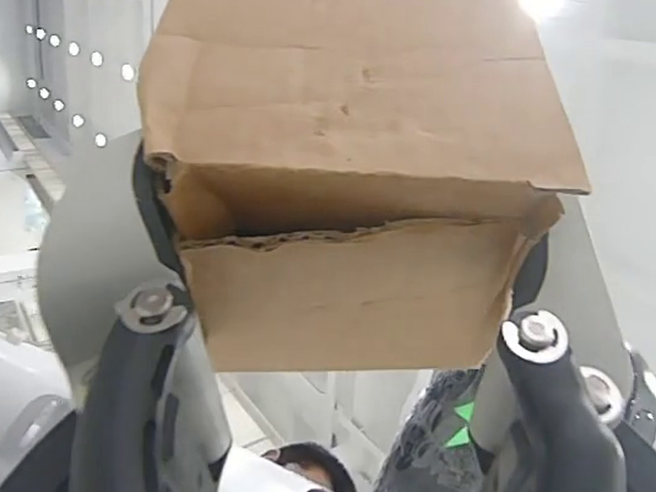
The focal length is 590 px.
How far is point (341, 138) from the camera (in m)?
0.103
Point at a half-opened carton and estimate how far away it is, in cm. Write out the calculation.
Pixel: (357, 135)
Opposite edges: (145, 156), (577, 151)
Span in pixels = sqrt((577 - 145)^2 + (156 - 151)^2) = 432 px
True span: about 7.5 cm
Distance = focal length * true span / span in pixels = 590 * 7.5 / 432 = 10.2 cm
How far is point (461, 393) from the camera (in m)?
0.437
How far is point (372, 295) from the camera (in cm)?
11.8
